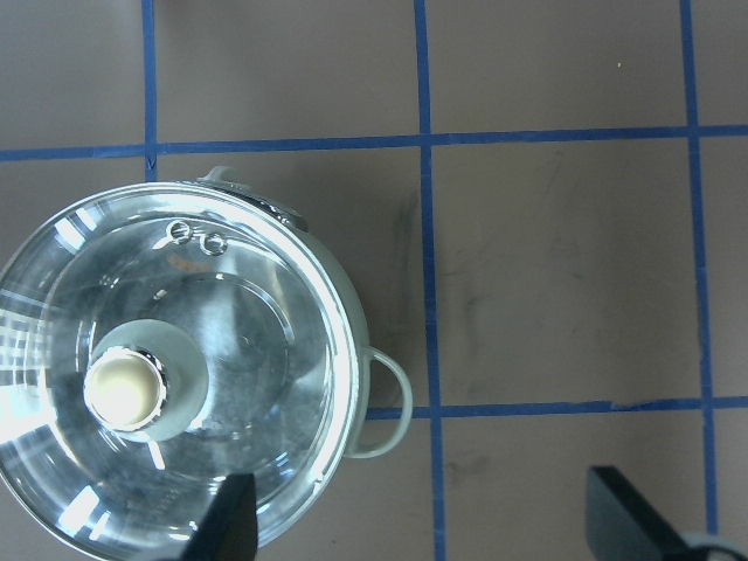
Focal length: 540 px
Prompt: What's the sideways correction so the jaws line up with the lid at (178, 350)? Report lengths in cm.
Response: 12.4 cm to the left

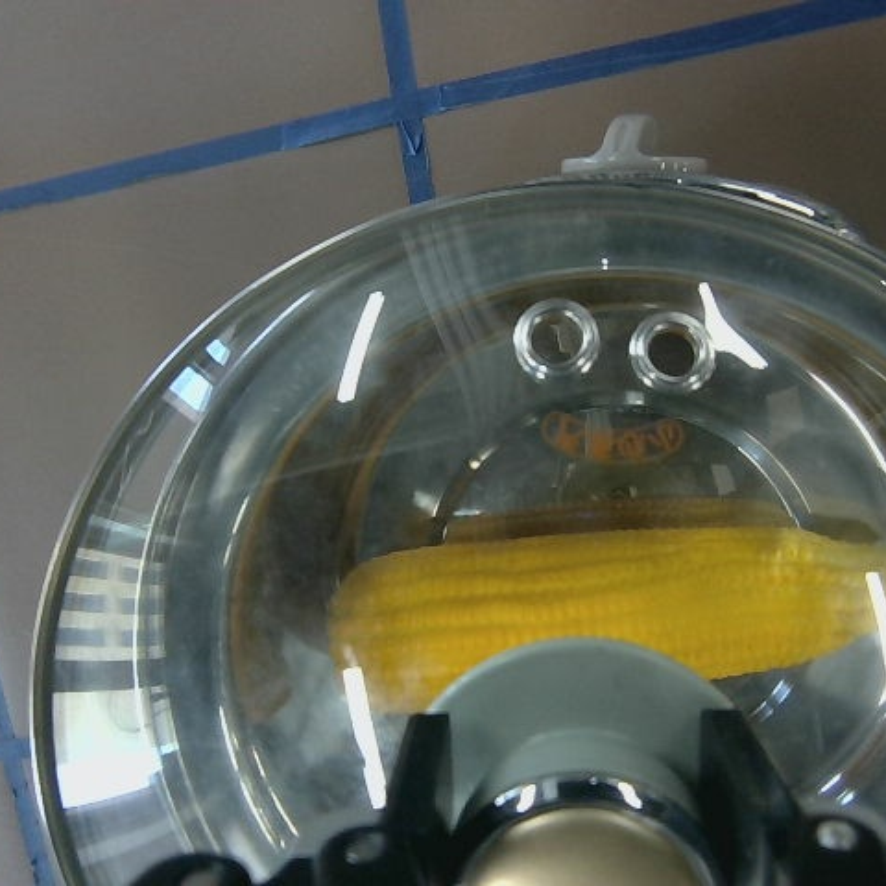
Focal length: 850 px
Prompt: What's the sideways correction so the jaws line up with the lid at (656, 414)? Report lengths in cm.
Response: 3.1 cm to the right

